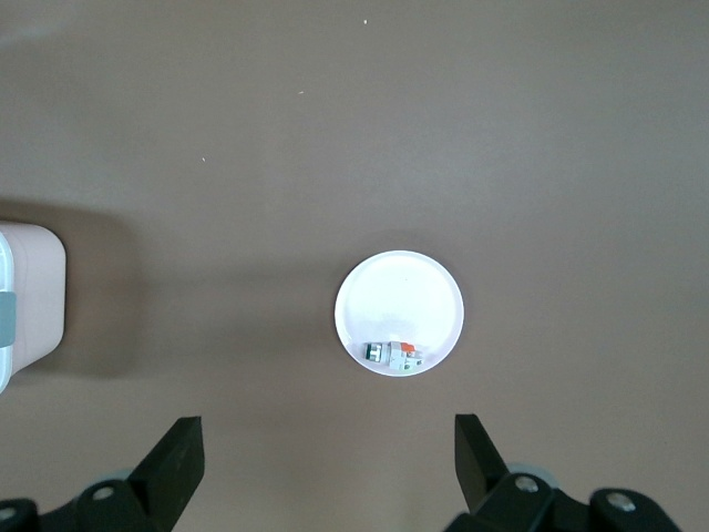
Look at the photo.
The depth of the spot at [597, 333] is 63.2 centimeters.
The distance from the camera to the spot at [252, 160] is 61.0 centimeters.
The z-distance from the camera to the spot at [609, 226] is 61.2 centimeters.
